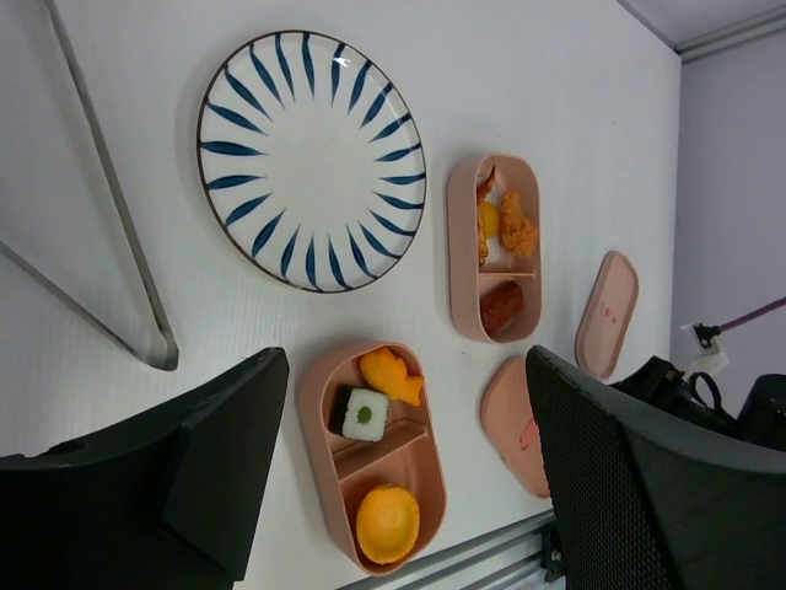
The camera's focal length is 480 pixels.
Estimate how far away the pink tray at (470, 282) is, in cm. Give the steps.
Physical size ≈ 19.1 cm
Edge pixels: (492, 155), (498, 342)
Size in the image = √((498 − 492)² + (342 − 155)²) = 187 px
Depth = focal length × physical size ÷ size in the image = 480 × 19.1 ÷ 187 = 49.0 cm
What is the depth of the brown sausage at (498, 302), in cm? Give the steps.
Physical size ≈ 3.6 cm
Edge pixels: (492, 292), (510, 320)
Size in the image = √((510 − 492)² + (320 − 292)²) = 33 px
Depth = focal length × physical size ÷ size in the image = 480 × 3.6 ÷ 33 = 52.4 cm
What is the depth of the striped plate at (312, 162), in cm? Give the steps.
Physical size ≈ 20.2 cm
Edge pixels: (252, 42), (371, 282)
Size in the image = √((371 − 252)² + (282 − 42)²) = 268 px
Depth = focal length × physical size ÷ size in the image = 480 × 20.2 ÷ 268 = 36.2 cm
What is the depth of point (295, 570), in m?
0.385
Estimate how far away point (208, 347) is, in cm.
34.0
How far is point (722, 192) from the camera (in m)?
0.797
